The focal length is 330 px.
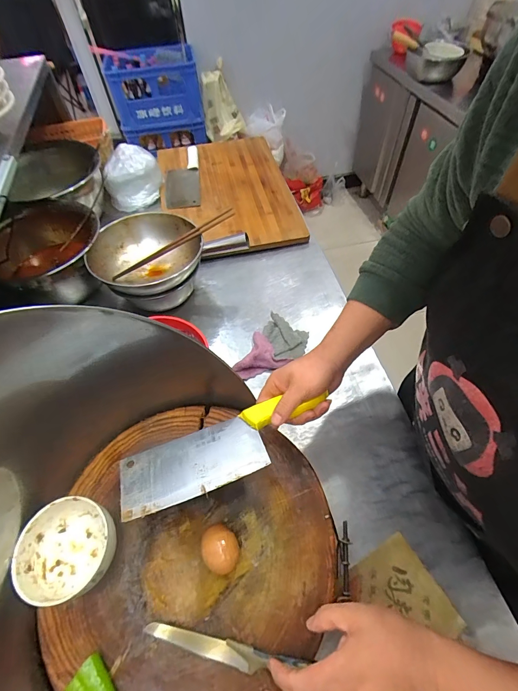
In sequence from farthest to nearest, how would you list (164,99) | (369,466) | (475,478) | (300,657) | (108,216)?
(164,99), (108,216), (369,466), (300,657), (475,478)

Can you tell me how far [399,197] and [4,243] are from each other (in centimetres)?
189.3

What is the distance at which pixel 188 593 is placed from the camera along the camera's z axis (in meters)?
0.402

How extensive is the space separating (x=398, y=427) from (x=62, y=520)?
0.532 m

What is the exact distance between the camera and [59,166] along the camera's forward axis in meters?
0.947

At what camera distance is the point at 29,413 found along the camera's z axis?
47.8 cm

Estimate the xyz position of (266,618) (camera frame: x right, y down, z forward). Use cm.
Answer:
(0.8, 30.9, 37.8)

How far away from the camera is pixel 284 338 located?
67.9 centimetres

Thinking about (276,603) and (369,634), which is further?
(276,603)

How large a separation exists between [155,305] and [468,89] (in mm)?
1857

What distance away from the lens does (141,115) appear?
1.522 meters

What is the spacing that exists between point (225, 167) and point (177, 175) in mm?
168

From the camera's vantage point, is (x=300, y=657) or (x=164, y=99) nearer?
(x=300, y=657)

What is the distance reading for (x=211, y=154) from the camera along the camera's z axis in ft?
3.593

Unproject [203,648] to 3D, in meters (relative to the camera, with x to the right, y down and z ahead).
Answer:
(-0.061, 0.331, 0.363)

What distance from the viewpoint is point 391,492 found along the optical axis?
52.3 cm

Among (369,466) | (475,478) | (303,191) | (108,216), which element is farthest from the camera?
(303,191)

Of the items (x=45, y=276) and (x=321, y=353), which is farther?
(x=45, y=276)

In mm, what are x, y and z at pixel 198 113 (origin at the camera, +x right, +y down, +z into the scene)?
(-297, -1140, 1641)

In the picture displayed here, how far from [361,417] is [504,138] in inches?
18.19

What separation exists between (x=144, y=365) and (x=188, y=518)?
0.737 feet

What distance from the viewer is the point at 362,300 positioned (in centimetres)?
44.1

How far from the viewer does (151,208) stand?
0.997 m
